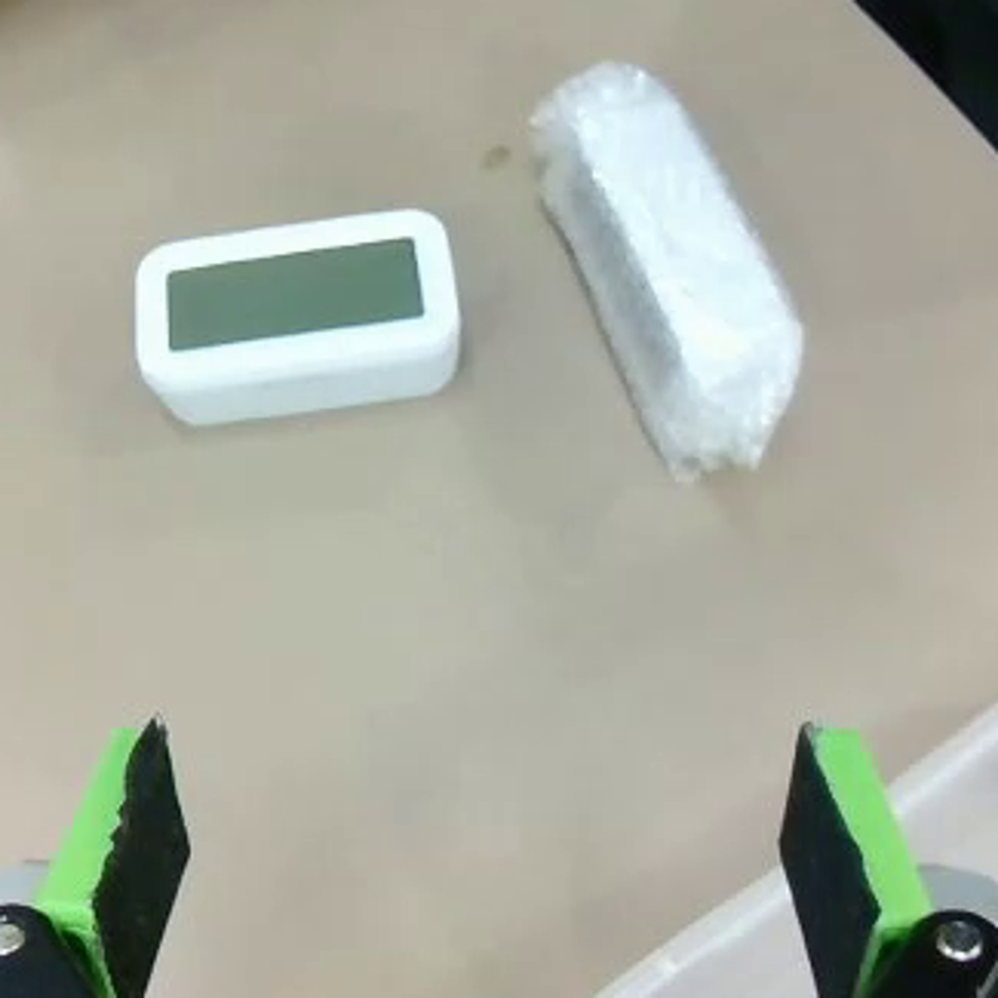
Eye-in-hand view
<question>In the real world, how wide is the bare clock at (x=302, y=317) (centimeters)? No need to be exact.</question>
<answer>7</answer>
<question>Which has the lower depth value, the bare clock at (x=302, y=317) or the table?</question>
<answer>bare clock</answer>
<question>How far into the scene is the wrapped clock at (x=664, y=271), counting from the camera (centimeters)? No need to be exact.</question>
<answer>37</answer>
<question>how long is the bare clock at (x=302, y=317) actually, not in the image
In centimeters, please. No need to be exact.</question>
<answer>12</answer>
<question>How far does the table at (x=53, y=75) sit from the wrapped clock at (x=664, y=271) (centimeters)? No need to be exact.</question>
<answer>34</answer>
